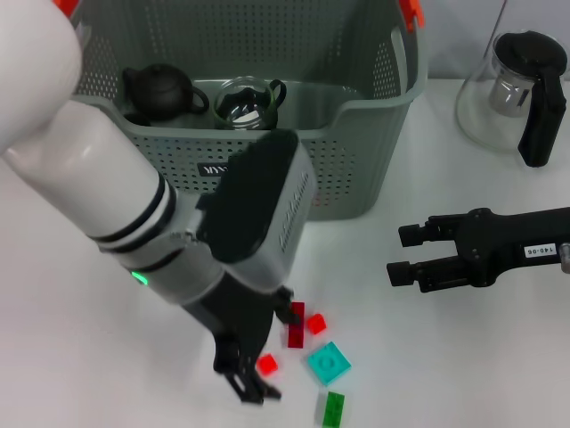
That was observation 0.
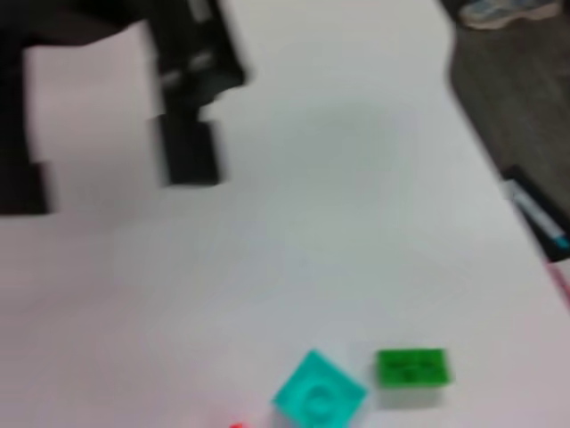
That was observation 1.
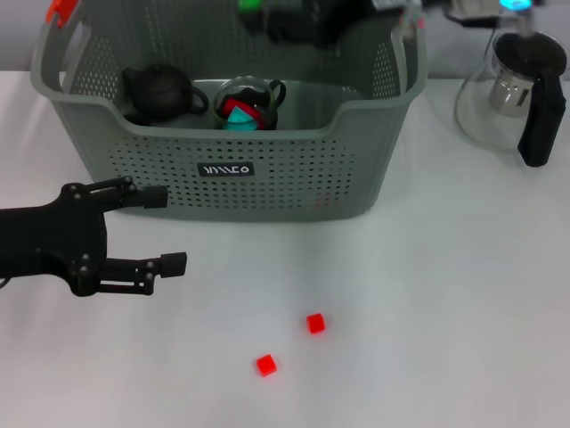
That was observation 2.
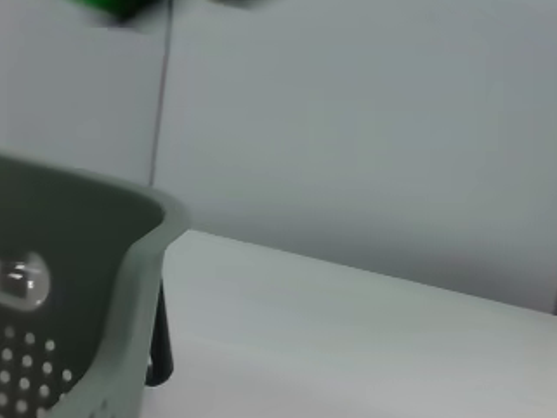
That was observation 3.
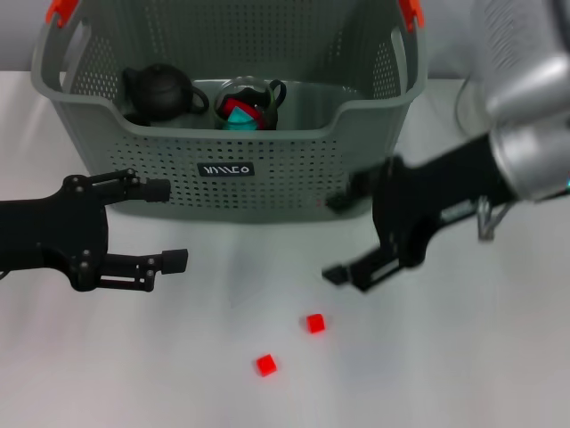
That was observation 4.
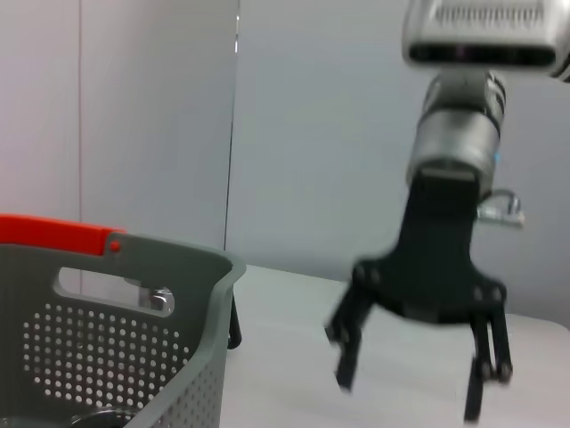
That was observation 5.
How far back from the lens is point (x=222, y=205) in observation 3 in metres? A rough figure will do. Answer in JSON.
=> {"value_m": 0.99}
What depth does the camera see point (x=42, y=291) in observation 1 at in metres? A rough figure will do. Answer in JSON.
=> {"value_m": 0.28}
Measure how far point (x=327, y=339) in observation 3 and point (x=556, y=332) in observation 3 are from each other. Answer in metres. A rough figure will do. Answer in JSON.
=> {"value_m": 0.20}
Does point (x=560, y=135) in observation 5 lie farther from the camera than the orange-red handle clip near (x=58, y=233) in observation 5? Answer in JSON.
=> {"value": true}
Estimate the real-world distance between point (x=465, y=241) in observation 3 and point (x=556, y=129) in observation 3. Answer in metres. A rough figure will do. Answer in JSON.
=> {"value_m": 0.13}
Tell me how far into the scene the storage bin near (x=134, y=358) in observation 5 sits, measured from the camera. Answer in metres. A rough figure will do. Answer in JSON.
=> {"value_m": 0.45}
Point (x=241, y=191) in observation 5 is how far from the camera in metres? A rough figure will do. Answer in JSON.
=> {"value_m": 0.97}
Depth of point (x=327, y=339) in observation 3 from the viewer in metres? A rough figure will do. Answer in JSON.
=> {"value_m": 0.77}
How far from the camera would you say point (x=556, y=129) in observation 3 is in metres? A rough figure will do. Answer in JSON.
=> {"value_m": 0.91}
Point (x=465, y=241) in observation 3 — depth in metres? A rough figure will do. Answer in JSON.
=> {"value_m": 0.95}
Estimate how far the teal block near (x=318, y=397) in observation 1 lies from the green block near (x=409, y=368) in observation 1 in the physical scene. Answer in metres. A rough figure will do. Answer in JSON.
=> {"value_m": 0.04}
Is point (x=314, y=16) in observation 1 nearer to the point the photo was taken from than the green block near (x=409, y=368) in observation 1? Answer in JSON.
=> {"value": false}
